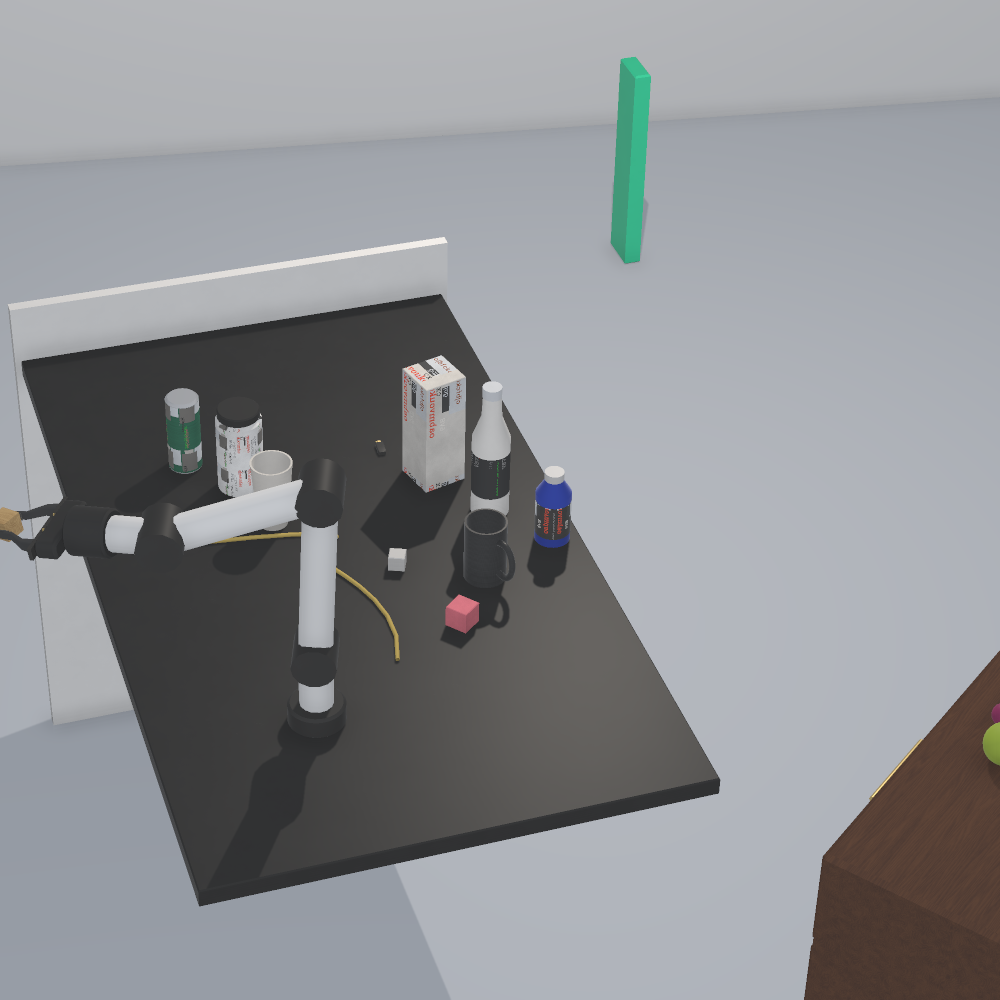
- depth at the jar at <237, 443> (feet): 13.5
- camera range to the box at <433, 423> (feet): 13.6
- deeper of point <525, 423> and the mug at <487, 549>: point <525, 423>
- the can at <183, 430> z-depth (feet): 13.7
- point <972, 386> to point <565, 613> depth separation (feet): 6.4
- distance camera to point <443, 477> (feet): 13.8
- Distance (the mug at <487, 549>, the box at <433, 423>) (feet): 0.9
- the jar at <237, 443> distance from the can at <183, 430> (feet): 0.4
